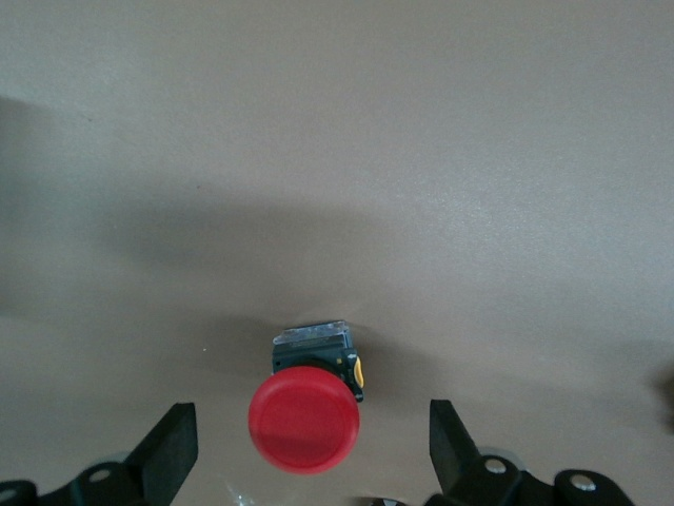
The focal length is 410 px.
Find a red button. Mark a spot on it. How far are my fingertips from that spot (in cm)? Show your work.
Where the fingertips would meet: at (314, 412), depth ≈ 16.4 cm
Red button: at (302, 413), depth ≈ 13.9 cm
Forward = object depth − fingertip depth = 13.9 − 16.4 = -2.5 cm
Right of the fingertips ≈ -0.2 cm
Down from the fingertips ≈ -0.9 cm
Straight-line distance = √(forward² + right² + down²) = √((-2.5)² + (-0.2)² + (-0.9)²) = 2.7 cm
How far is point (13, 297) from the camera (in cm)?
21.2
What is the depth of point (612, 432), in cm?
21.5
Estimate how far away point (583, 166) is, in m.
0.200
